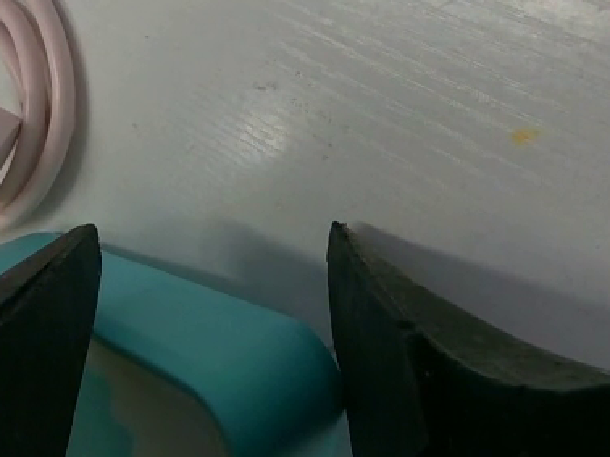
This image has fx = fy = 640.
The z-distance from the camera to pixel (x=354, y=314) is 12 cm.
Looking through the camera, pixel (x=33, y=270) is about 11 cm away.
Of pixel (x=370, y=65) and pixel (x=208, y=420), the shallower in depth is pixel (x=208, y=420).
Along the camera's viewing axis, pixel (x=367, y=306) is 11 cm out.
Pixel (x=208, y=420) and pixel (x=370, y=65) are 8 cm apart.
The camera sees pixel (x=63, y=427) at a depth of 12 cm.
